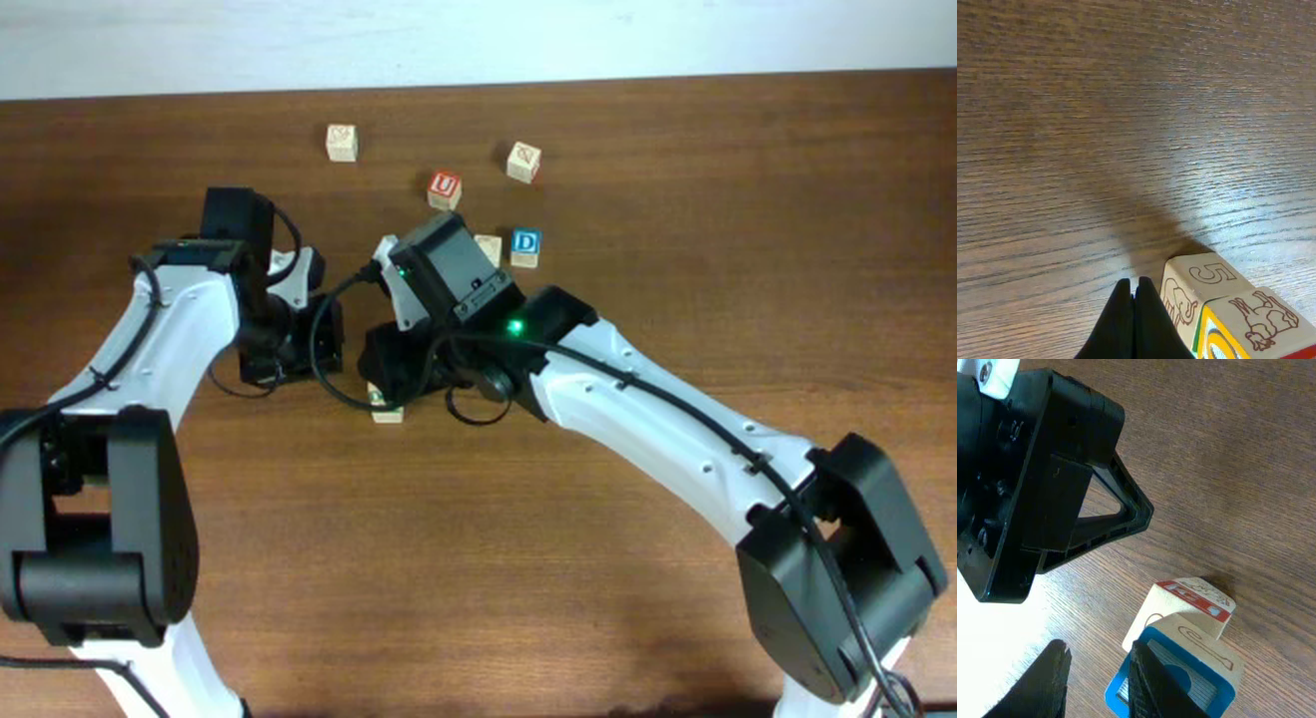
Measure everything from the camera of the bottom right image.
closer to camera (the blue-faced block @ (1188, 677) vs the surface at (1248, 682)):
the blue-faced block @ (1188, 677)
deeper object, the surface at (1223, 495) vs the surface at (1000, 587):
the surface at (1223, 495)
the surface at (1262, 557) vs the surface at (982, 442) farther:
the surface at (1262, 557)
viewer distance to the surface at (981, 557):
8.7 centimeters
the surface at (1139, 526) observed depth:
17.5 centimeters
